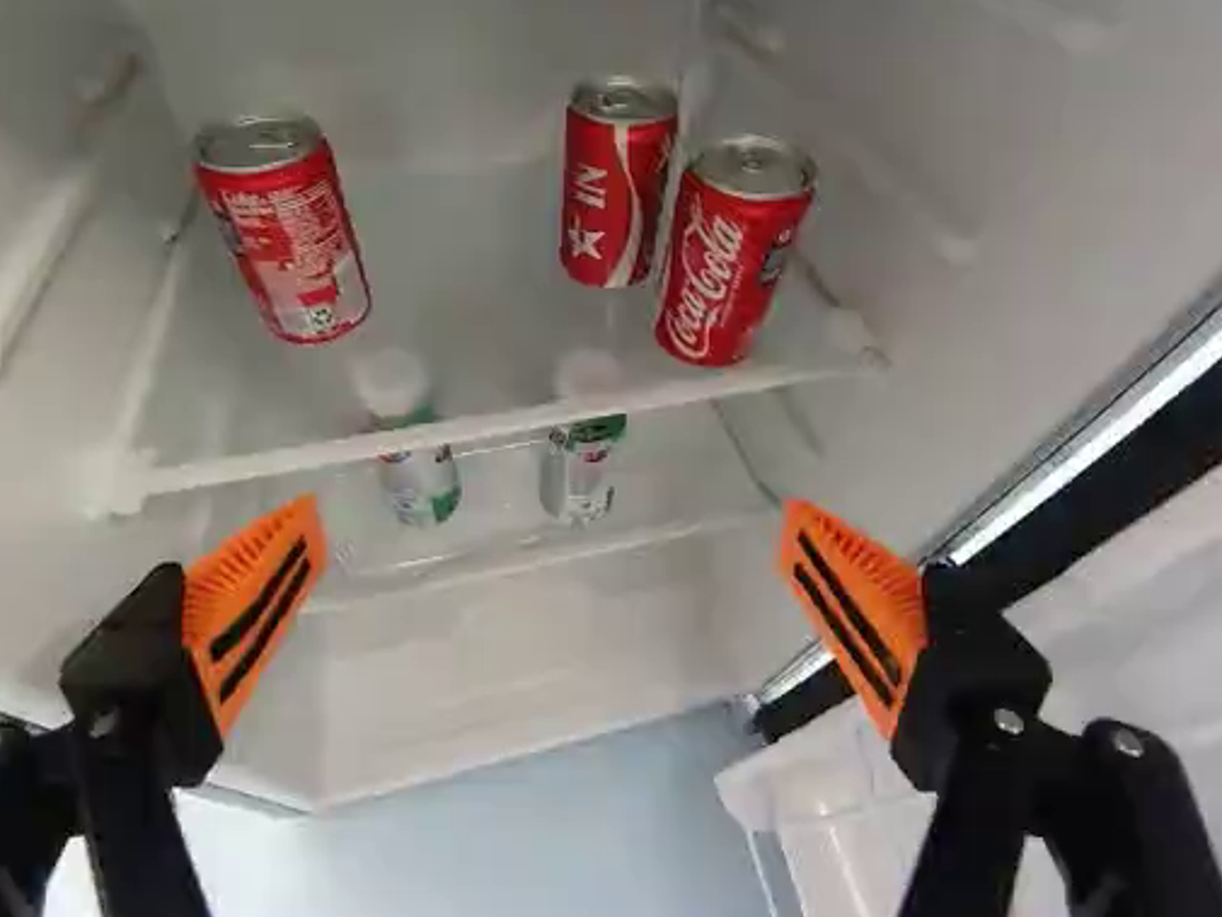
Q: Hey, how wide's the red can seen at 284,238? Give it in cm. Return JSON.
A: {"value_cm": 5.4}
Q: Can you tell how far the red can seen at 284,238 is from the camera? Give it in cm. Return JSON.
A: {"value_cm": 25.9}
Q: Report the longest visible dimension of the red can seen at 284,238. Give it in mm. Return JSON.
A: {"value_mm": 110}
